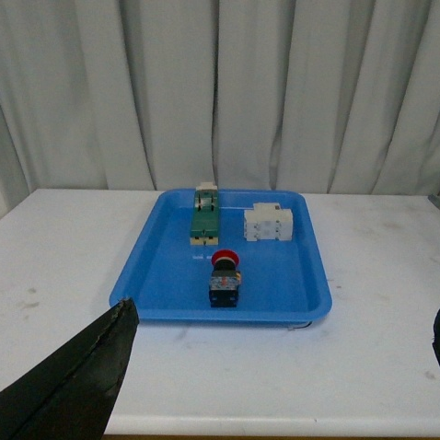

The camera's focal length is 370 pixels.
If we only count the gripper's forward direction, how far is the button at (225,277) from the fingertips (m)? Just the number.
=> 0.291
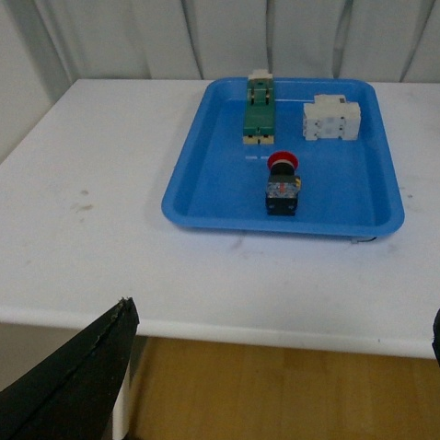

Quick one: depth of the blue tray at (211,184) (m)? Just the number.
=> 0.472
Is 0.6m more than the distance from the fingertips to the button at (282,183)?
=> Yes
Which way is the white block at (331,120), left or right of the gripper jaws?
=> right
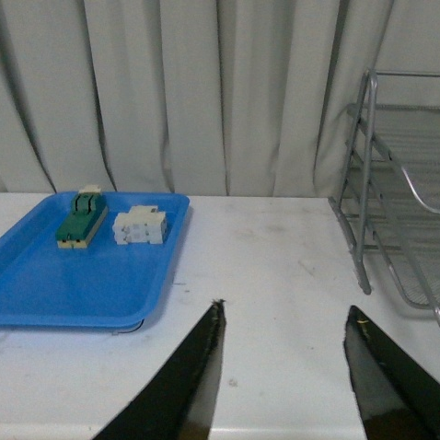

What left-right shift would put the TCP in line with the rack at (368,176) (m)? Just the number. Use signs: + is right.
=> 0.155
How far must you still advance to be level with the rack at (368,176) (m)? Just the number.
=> 0.382
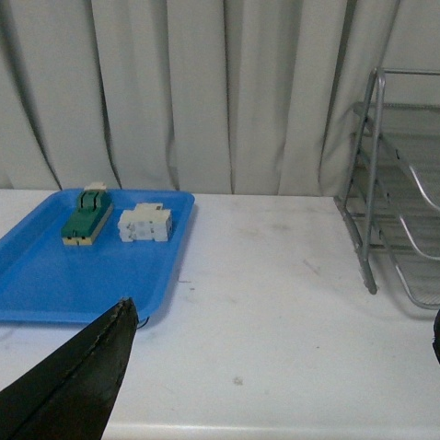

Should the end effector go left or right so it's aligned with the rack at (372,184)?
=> right
